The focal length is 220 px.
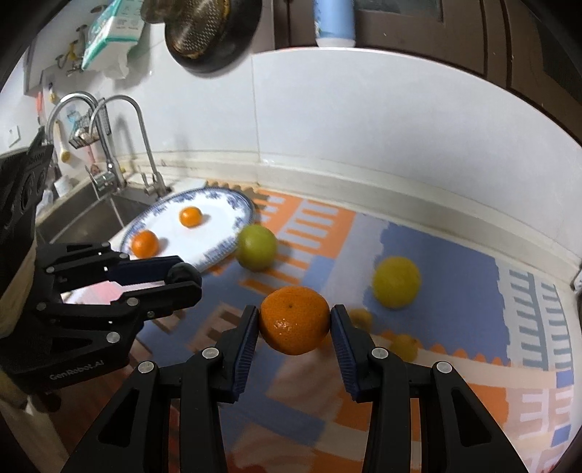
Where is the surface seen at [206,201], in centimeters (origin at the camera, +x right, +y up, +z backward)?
(-15.1, 8.5, -35.9)

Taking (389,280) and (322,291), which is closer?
(389,280)

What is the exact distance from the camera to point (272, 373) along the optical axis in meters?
0.163

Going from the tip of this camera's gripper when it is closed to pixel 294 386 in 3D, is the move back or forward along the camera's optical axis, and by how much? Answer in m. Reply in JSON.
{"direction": "forward", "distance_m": 0.026}

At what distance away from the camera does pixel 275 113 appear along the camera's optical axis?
31.3 centimetres

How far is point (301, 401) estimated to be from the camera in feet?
0.475

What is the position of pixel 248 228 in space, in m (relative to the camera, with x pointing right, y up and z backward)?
(-0.048, 0.023, -0.234)

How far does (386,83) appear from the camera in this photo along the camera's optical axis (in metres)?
0.216

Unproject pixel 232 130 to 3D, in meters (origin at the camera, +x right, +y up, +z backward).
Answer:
(-0.115, 0.223, -0.366)

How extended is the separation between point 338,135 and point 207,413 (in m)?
0.343

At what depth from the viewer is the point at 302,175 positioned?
0.354 m

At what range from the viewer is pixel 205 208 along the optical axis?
1.128 ft

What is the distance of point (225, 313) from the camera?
208 millimetres

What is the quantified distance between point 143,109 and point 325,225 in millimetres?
566

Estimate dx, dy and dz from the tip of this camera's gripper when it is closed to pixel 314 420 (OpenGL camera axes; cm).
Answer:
(1.4, -9.1, -0.4)

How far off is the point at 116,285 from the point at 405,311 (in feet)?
1.153

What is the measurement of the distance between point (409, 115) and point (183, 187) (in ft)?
1.456

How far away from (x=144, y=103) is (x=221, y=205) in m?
0.416

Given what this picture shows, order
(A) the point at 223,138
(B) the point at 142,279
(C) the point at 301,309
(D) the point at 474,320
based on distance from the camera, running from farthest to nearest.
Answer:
1. (A) the point at 223,138
2. (D) the point at 474,320
3. (B) the point at 142,279
4. (C) the point at 301,309

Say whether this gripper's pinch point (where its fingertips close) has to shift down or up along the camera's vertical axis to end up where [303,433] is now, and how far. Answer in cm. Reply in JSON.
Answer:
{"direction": "down", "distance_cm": 9.8}

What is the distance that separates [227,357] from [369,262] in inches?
8.43

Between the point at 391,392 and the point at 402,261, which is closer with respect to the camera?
the point at 391,392

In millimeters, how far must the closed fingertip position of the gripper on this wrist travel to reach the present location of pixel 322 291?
101

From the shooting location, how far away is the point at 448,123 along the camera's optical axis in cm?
21.0

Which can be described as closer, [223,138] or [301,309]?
[301,309]

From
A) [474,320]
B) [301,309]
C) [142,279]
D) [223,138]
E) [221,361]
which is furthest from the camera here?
[223,138]

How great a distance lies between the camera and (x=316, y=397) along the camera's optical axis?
147 millimetres
